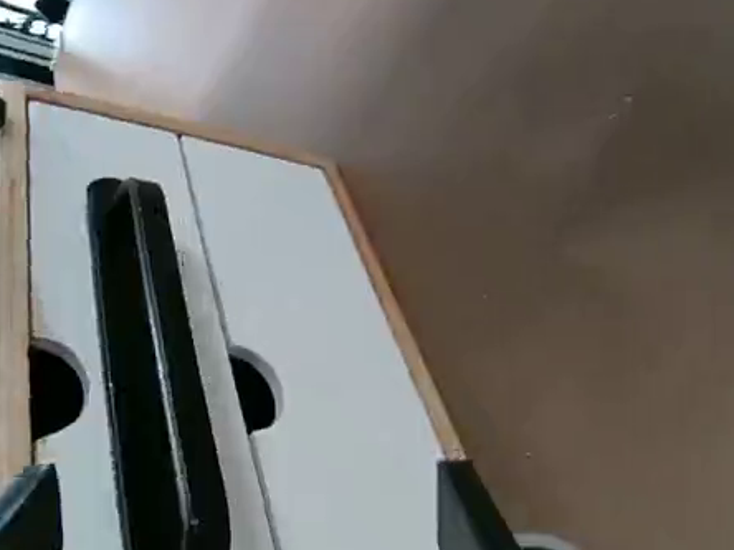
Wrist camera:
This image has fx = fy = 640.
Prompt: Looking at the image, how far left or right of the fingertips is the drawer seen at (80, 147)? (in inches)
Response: That's 3.7 inches left.

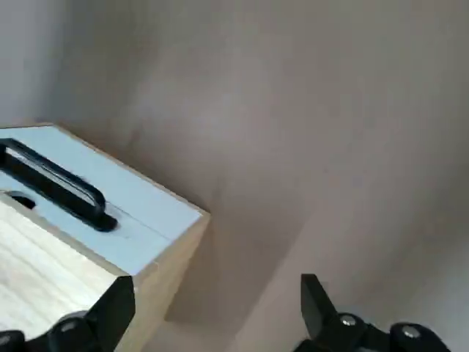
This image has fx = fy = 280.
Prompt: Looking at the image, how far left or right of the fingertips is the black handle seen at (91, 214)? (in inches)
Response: That's 6.2 inches left.

